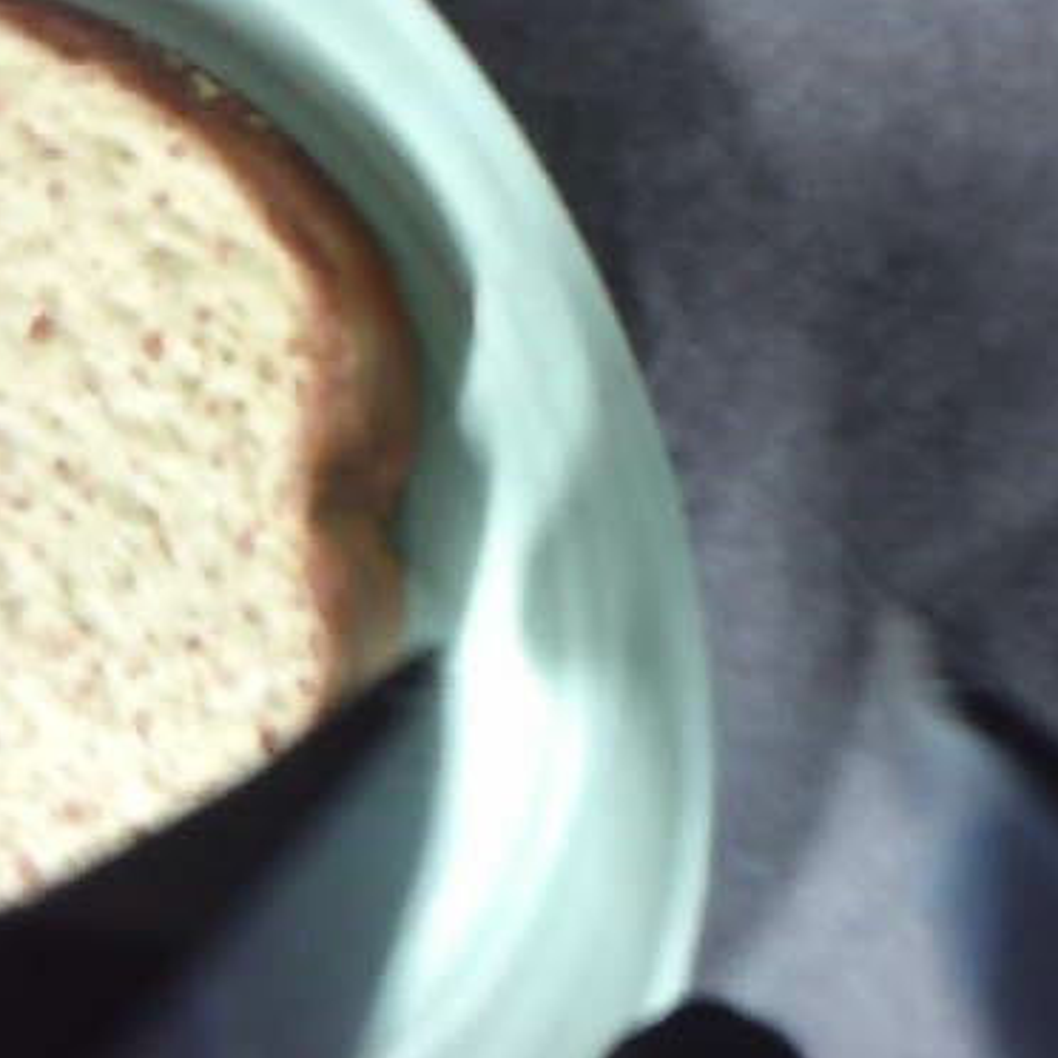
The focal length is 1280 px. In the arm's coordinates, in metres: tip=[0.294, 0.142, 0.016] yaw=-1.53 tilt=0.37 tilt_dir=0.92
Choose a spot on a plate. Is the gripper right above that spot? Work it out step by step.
Plate: pixel (510, 900)
Where the gripper would land: (681, 672)
Gap right in the picture ~ -0.020 m
Gap up in the picture ~ -0.030 m
Picture right, in the arm's axes = (cos(yaw), sin(yaw)) = (cos(-1.53), sin(-1.53)) = (0.041, -0.999)
Picture up, in the arm's axes = (-sin(yaw), cos(yaw)) = (0.999, 0.041)
Move = gap right * picture right + gap up * picture up = -0.020 * (0.041, -0.999) + (-0.030) * (0.999, 0.041) = (-0.031, 0.019) m
Target = tip + move = (0.294, 0.142) + (-0.031, 0.019) = (0.263, 0.161) m
Length of the move = sqrt((-0.031)**2 + 0.019**2) = 0.036 m
Lined up (within 0.02 m)? 0.036 >= 0.02, so no
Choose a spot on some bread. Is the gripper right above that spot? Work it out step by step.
Bread: pixel (86, 371)
Where the gripper would land: (681, 672)
Gap right in the picture ~ -0.057 m
Gap up in the picture ~ 0.030 m
Picture right, in the arm's axes = (cos(yaw), sin(yaw)) = (cos(-1.53), sin(-1.53)) = (0.041, -0.999)
Picture up, in the arm's axes = (-sin(yaw), cos(yaw)) = (0.999, 0.041)
Move = gap right * picture right + gap up * picture up = -0.057 * (0.041, -0.999) + 0.030 * (0.999, 0.041) = (0.028, 0.058) m
Target = tip + move = (0.294, 0.142) + (0.028, 0.058) = (0.322, 0.200) m
Length of the move = sqrt(0.028**2 + 0.058**2) = 0.064 m
Lined up (within 0.02 m)? 0.064 >= 0.02, so no
